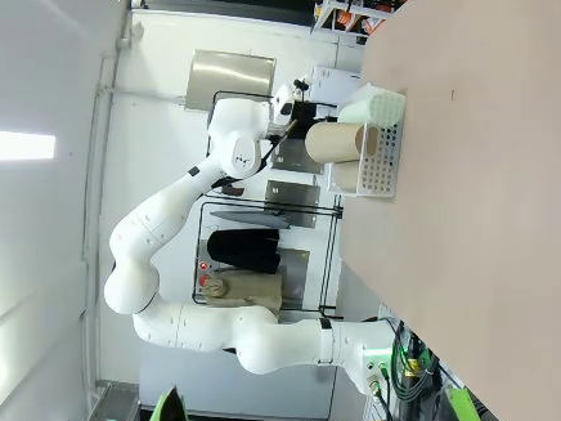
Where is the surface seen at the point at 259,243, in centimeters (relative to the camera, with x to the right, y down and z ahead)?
(-19.1, 29.7, 415.8)

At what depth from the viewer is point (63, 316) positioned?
337.9cm

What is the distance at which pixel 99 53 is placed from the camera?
3.547 meters

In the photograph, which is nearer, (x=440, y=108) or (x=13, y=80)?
(x=440, y=108)

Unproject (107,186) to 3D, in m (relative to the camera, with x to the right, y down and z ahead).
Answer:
(-1.594, -0.249, 4.105)

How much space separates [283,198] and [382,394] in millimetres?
3262

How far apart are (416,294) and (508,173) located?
27.9 centimetres

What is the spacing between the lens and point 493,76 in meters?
0.511

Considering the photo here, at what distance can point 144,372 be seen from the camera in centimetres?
397.3

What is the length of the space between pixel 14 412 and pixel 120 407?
172.0 centimetres

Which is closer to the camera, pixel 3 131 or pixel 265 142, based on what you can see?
pixel 265 142

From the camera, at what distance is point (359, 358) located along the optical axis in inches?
40.63

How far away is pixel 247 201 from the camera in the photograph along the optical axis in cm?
418.7

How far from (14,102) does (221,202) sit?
2149mm

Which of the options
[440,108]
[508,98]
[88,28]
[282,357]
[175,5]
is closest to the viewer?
[508,98]

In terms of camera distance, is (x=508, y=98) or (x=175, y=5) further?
(x=175, y=5)

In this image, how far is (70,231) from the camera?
11.332ft

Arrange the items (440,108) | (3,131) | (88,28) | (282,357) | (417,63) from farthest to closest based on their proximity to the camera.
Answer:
(88,28) > (3,131) > (282,357) > (417,63) > (440,108)

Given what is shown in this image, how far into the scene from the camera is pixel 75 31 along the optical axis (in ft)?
9.880

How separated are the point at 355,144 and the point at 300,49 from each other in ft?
11.875

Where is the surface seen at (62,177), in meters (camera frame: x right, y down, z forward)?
(-1.622, -0.279, 3.216)

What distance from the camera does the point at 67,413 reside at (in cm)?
353.8

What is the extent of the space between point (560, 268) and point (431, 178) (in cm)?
33.3
